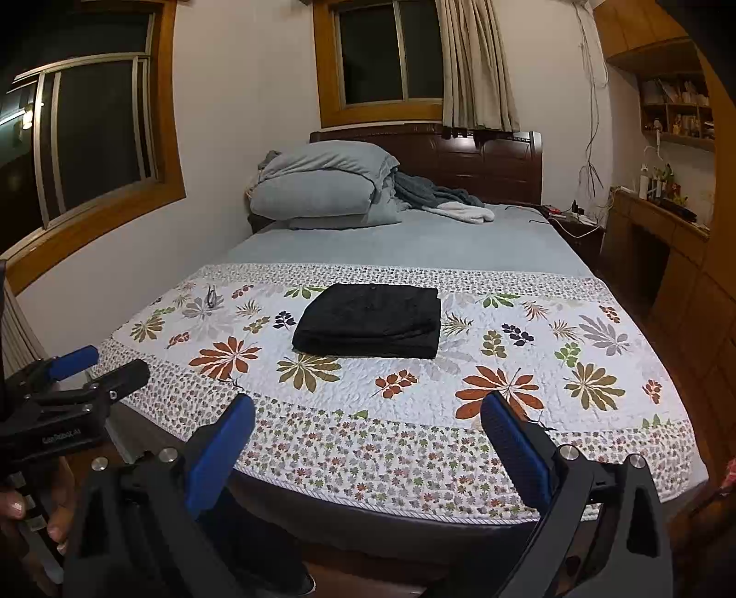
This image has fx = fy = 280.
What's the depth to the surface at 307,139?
2029 mm.
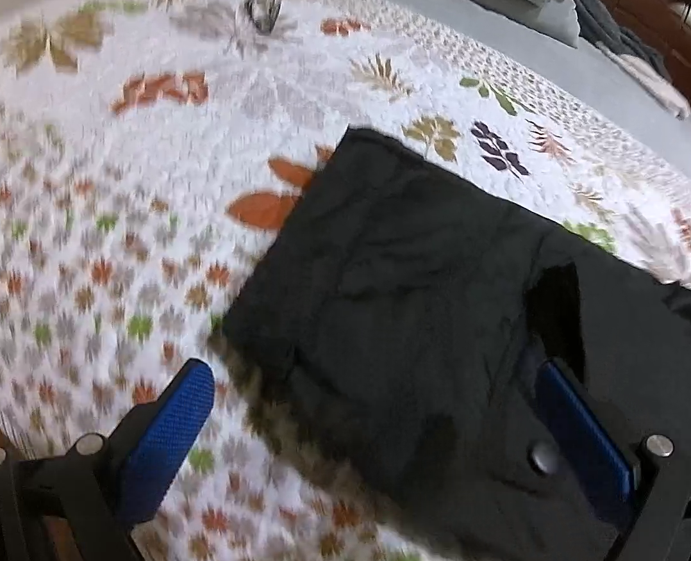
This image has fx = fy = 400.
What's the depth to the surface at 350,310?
162 mm.
